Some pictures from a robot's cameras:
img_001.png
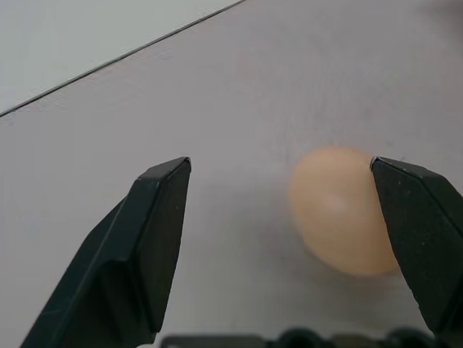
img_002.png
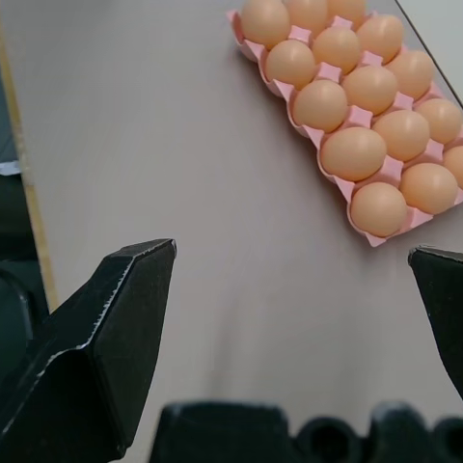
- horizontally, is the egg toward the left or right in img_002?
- Right
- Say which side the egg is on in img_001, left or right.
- Right
